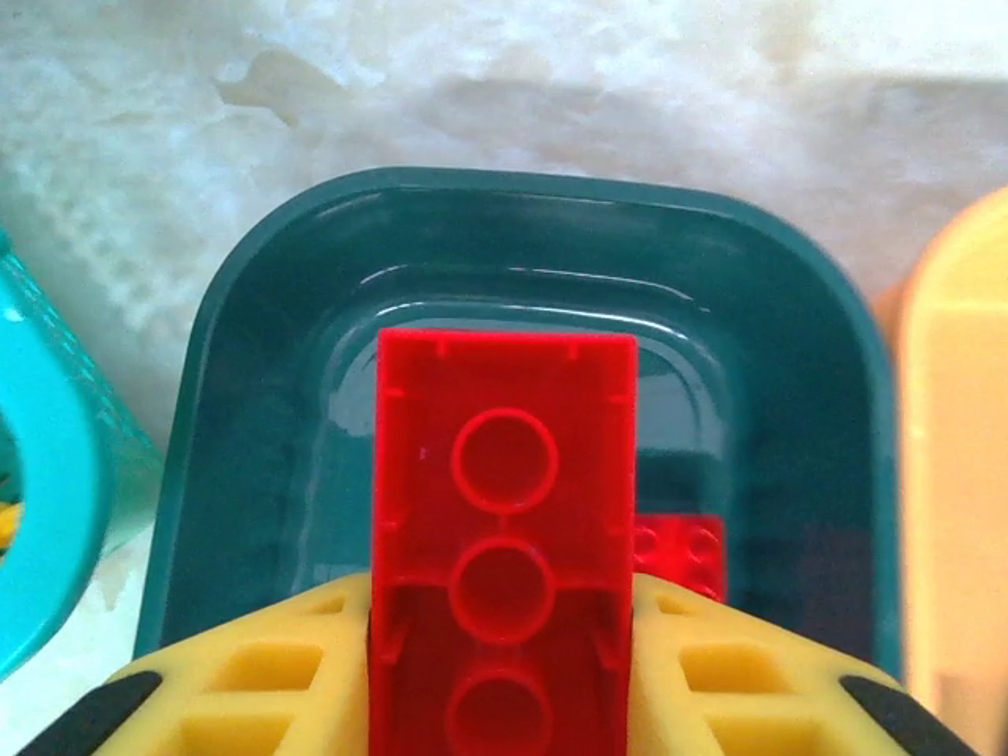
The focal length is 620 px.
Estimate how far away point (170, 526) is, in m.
0.14
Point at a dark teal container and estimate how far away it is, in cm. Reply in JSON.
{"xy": [254, 396], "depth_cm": 16.6}
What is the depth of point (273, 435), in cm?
17.9
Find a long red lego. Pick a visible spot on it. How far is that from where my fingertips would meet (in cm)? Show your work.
Where the fingertips would meet: pixel (498, 609), depth ≈ 9.4 cm
Long red lego: pixel (504, 522), depth ≈ 7.1 cm
Forward = object depth - fingertip depth = 7.1 - 9.4 = -2.3 cm
Right of the fingertips ≈ 0.0 cm
Down from the fingertips ≈ -1.8 cm
Total distance = √(forward² + right² + down²) = √((-2.3)² + 0.0² + (-1.8)²) = 2.9 cm
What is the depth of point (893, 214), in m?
0.22
